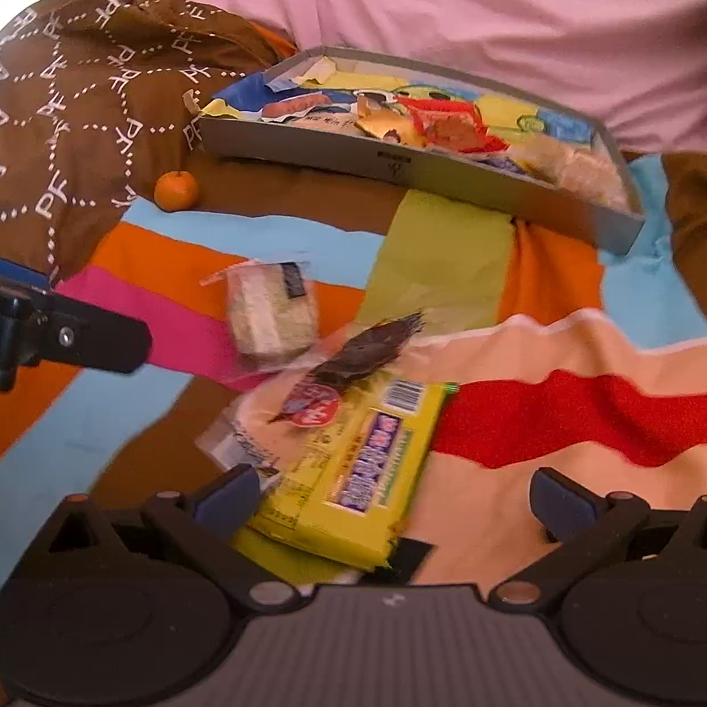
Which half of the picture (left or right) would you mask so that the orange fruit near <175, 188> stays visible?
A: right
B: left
A: right

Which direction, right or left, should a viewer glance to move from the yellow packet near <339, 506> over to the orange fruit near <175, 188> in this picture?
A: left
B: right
A: left

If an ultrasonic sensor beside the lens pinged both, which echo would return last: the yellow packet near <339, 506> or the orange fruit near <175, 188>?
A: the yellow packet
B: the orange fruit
B: the orange fruit

